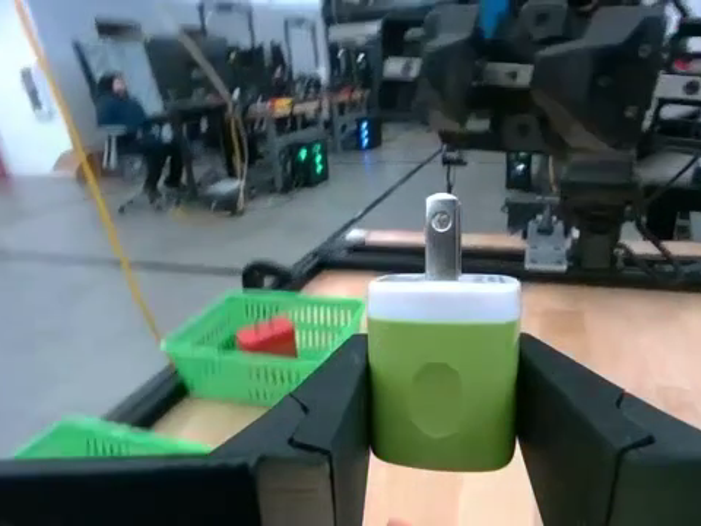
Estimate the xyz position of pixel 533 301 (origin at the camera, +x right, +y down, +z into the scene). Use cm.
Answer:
(20.9, 4.4, 52.2)

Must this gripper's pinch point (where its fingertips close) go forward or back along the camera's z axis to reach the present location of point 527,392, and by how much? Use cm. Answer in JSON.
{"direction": "back", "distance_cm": 2.2}

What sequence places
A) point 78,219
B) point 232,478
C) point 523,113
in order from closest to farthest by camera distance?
point 232,478 < point 523,113 < point 78,219

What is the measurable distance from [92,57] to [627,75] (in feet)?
18.790

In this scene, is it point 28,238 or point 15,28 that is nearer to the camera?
point 28,238

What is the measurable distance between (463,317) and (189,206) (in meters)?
4.776

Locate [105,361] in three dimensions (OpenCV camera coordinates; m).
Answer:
(-1.055, 0.429, 2.139)

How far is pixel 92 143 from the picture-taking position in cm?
557.7

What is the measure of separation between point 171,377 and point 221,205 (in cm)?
411.6

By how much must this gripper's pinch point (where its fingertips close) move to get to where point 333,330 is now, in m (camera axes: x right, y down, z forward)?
(-0.035, 0.045, 0.345)

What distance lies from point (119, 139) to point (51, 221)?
3.141ft

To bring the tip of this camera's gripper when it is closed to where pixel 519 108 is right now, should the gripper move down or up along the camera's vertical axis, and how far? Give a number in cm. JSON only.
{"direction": "up", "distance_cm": 10.3}

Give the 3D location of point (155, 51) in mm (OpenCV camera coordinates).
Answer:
(-1625, -1773, 4124)

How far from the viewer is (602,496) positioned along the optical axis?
0.061m

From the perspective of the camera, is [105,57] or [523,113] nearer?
[523,113]

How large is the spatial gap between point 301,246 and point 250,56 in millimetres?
2304

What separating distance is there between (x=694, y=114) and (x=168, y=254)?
3502 mm

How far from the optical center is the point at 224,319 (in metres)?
0.467

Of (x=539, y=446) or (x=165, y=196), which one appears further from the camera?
(x=165, y=196)

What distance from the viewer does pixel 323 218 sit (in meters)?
3.887

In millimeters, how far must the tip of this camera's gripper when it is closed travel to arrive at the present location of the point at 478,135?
186

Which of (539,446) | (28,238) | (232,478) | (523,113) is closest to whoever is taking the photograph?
(232,478)

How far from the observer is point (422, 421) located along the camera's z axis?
3.27 inches

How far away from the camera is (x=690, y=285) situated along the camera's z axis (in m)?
0.501

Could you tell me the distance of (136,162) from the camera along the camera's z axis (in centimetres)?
458.2

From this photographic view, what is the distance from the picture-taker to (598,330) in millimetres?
452

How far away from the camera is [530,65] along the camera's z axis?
238 mm
